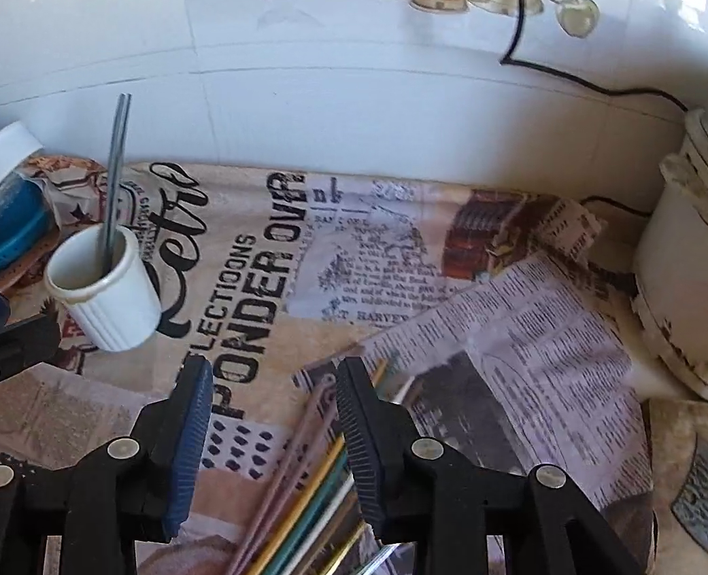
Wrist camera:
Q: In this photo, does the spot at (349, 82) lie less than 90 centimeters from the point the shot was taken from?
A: Yes.
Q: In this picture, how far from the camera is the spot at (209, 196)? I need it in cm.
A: 48 centimeters.
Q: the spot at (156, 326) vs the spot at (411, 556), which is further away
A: The spot at (156, 326).
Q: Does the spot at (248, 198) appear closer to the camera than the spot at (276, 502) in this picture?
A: No.
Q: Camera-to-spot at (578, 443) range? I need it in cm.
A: 31 centimeters.
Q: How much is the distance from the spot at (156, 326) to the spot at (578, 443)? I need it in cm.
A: 41 centimeters.
